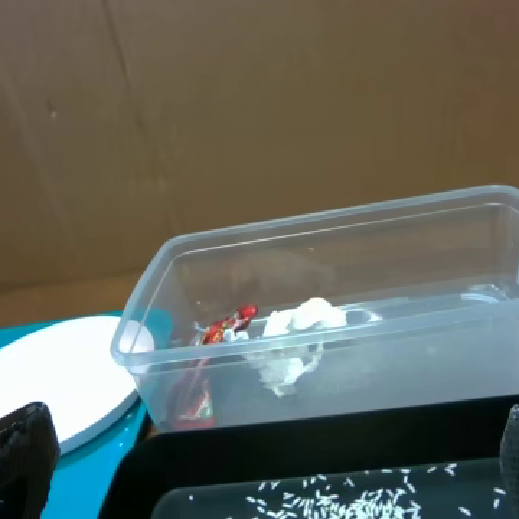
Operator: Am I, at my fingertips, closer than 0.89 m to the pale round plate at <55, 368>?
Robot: yes
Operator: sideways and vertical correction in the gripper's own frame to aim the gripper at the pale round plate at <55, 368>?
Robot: left: 0.216 m / down: 0.213 m
